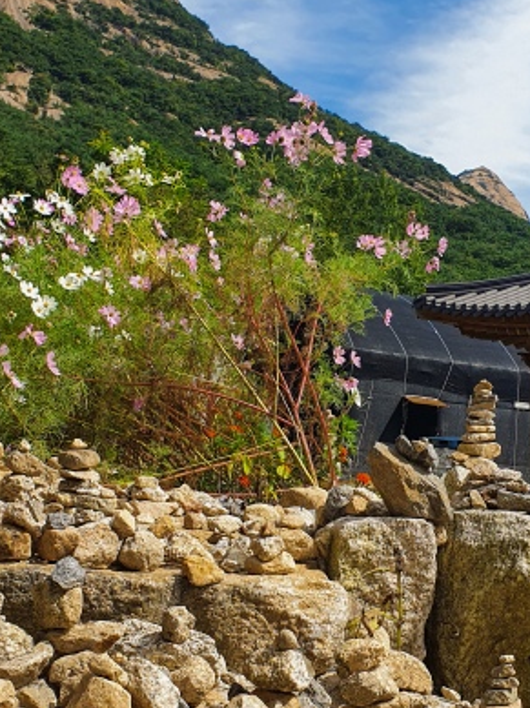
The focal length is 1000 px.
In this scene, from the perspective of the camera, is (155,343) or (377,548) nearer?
(377,548)

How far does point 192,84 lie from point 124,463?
50757 millimetres

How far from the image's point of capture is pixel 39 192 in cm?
2842

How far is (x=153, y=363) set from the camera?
519 cm

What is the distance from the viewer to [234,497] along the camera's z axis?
4.45 meters

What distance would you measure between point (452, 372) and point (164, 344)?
8899 millimetres

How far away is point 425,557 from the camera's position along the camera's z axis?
326 cm

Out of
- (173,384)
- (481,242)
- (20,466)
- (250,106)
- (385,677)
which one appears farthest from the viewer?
(250,106)

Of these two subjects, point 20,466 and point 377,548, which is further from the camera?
point 20,466

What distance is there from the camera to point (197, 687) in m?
2.53

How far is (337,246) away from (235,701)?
3.58 meters

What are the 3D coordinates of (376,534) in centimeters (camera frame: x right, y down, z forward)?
(36, 58, 321)

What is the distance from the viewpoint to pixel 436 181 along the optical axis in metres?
48.4

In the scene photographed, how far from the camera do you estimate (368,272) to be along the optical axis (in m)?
5.08

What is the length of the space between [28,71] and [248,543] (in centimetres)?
5706

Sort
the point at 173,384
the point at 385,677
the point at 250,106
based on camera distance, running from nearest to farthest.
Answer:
1. the point at 385,677
2. the point at 173,384
3. the point at 250,106

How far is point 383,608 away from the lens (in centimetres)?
318

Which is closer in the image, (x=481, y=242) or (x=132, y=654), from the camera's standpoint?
(x=132, y=654)

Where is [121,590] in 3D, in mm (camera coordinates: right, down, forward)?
(-401, 661, 2785)

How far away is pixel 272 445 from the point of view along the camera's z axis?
185 inches

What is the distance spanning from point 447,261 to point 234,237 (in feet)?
88.3

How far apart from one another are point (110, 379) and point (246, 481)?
1005 millimetres

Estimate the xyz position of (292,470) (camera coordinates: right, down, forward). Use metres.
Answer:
(0.13, 0.55, 4.73)
